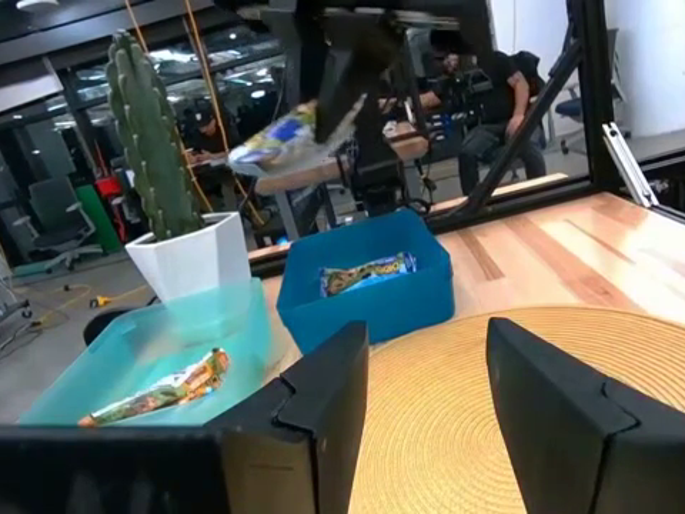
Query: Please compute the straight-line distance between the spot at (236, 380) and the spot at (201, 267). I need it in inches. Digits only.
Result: 8.4
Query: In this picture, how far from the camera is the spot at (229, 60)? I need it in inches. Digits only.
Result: 150.8
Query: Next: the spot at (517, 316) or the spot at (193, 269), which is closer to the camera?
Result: spot at (517, 316)
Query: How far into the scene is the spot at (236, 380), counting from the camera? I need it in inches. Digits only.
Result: 16.3
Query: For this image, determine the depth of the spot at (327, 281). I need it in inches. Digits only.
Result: 25.0
